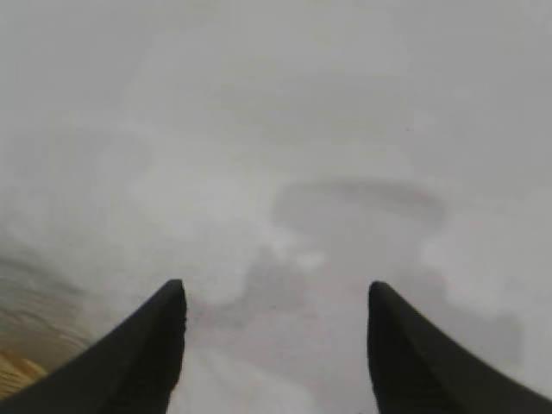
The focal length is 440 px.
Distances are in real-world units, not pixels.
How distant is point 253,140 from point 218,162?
0.03 meters

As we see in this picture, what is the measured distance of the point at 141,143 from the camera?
0.28m

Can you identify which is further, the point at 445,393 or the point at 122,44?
the point at 122,44

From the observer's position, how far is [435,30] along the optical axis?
0.25 meters

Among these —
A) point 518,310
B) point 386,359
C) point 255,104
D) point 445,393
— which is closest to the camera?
point 445,393

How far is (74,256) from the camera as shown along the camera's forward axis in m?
0.27

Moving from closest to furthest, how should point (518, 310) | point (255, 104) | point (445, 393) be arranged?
point (445, 393)
point (518, 310)
point (255, 104)

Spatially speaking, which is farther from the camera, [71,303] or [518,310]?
[71,303]

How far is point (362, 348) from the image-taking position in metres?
0.23

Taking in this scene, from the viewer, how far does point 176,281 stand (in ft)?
0.85

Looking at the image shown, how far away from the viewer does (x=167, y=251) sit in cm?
26.3

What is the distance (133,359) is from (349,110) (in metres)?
0.20

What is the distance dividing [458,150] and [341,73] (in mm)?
78

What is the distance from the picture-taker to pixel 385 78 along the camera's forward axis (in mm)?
252

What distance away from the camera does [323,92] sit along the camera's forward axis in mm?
258

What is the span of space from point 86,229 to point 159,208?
0.160 feet

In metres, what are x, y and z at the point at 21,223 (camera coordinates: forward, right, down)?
(0.285, -0.164, 0.017)

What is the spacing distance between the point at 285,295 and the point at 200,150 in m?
0.10

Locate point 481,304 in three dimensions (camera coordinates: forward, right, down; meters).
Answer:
(0.225, 0.102, 0.054)

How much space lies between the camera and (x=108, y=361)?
80 mm

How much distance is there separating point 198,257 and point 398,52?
16.5 cm

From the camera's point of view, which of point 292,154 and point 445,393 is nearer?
point 445,393

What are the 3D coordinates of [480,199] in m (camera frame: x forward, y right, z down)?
(0.233, 0.105, 0.001)
